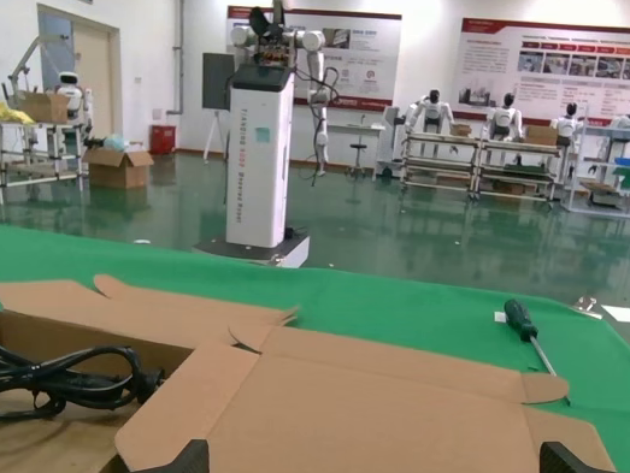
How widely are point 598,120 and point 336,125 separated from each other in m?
3.58

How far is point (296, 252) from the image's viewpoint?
2.70m

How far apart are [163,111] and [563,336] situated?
765.1 centimetres

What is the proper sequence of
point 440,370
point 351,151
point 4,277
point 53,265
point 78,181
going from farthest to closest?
point 351,151
point 78,181
point 53,265
point 4,277
point 440,370

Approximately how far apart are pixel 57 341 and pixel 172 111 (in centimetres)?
771.2

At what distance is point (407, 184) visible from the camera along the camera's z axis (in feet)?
21.50

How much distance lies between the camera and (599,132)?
5.70m

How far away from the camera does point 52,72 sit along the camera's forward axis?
19.274 ft

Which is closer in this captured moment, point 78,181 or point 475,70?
point 78,181

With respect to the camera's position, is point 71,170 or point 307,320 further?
point 71,170

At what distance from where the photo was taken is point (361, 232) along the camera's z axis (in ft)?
13.99

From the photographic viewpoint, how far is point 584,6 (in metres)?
5.99

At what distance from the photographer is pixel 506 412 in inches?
14.61

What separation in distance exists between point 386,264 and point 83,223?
2.44 meters

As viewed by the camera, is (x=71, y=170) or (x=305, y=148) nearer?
(x=71, y=170)

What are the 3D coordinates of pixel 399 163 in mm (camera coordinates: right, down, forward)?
(1194, -1033, 6668)

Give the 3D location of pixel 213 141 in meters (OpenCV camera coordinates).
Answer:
(-1.542, -1.452, 7.381)

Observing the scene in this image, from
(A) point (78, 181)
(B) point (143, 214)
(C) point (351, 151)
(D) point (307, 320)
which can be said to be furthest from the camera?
(C) point (351, 151)

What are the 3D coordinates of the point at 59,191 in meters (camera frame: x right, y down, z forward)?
(-2.526, -0.438, 4.799)

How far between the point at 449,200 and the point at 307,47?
3.73 metres

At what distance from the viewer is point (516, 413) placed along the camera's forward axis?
37.1 cm

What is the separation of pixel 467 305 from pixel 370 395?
0.39 meters

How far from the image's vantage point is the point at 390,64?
21.719ft
